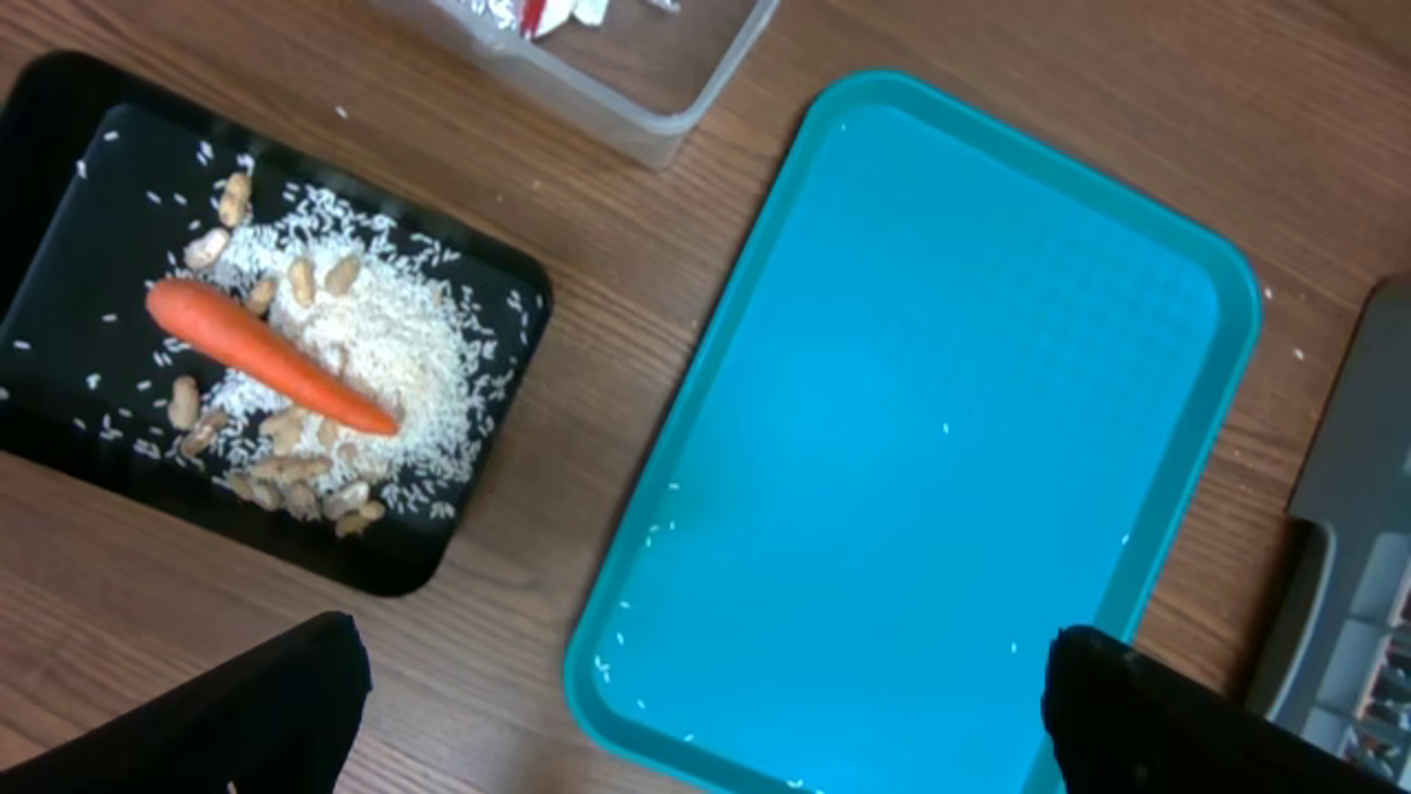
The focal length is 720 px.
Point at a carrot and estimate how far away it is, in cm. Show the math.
Location: (265, 353)
Edges: (153, 288), (395, 433)
Span in pixels = sqrt((395 - 153)**2 + (433 - 288)**2) = 282 px
Physical span ~ 13.4 cm
Distance = focal length * physical span / span in pixels = 720 * 13.4 / 282 = 34.2 cm
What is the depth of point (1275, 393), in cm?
44.9
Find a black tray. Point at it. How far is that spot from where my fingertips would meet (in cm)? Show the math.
Where the fingertips would meet: pixel (701, 652), depth ~ 9.5 cm
Black tray: pixel (67, 133), depth ~ 35.9 cm
Ahead = object depth - fingertip depth = 35.9 - 9.5 = 26.4 cm
Right of the fingertips ~ -32.3 cm
Down from the fingertips ~ -16.8 cm
Total distance = sqrt(ahead**2 + right**2 + down**2) = sqrt(26.4**2 + (-32.3)**2 + (-16.8)**2) = 45.0 cm
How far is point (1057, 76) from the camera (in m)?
0.43
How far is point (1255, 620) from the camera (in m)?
0.45
